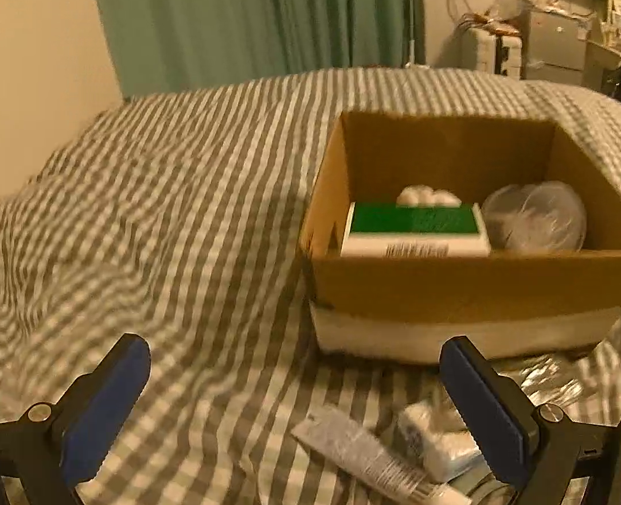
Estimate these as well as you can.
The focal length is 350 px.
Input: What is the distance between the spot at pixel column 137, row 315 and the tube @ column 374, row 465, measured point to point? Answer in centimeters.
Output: About 22.1 centimeters apart.
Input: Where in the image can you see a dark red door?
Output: No dark red door in view, so I can't say.
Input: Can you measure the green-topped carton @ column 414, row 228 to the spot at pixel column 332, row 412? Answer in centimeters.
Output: Around 12.8 centimeters.
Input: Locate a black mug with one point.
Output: I can't see the black mug here.
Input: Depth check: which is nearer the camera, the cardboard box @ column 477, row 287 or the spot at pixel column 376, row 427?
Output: It looks like the cardboard box @ column 477, row 287 is nearer.
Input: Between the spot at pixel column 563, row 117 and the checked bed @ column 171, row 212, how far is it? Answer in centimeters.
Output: That's roughly 58.0 centimeters.
